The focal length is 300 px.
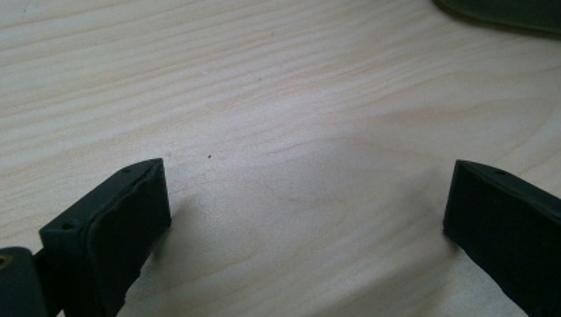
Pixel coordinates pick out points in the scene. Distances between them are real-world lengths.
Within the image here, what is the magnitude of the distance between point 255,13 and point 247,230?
10.4 cm

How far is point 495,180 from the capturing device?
0.225 ft

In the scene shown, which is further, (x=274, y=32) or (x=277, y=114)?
(x=274, y=32)

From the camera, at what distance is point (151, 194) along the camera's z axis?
0.261ft

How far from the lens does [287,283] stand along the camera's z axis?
9.0cm

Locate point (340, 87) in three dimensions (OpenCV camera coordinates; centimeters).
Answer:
(2.4, -2.9, 12.3)

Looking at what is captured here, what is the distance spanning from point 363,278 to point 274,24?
11.5cm

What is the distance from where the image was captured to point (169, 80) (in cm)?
12.5

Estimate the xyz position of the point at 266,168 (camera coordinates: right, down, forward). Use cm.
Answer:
(-0.5, 0.3, 10.7)

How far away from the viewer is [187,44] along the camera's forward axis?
0.442 feet

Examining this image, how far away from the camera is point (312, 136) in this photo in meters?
0.113

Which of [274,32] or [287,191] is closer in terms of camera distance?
[287,191]

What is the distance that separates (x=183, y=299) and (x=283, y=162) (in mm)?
54

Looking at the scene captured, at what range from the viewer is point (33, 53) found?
0.437 feet

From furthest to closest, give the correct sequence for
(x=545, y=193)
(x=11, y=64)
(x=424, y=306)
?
(x=11, y=64) → (x=424, y=306) → (x=545, y=193)

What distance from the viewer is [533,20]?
5.27 inches

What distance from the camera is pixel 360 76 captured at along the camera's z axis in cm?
12.6

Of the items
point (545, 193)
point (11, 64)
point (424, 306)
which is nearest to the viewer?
point (545, 193)

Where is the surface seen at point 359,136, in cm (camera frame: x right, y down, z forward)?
(3.0, -0.8, 11.3)

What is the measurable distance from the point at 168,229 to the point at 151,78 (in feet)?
0.218

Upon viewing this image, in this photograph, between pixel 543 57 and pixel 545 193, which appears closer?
pixel 545 193
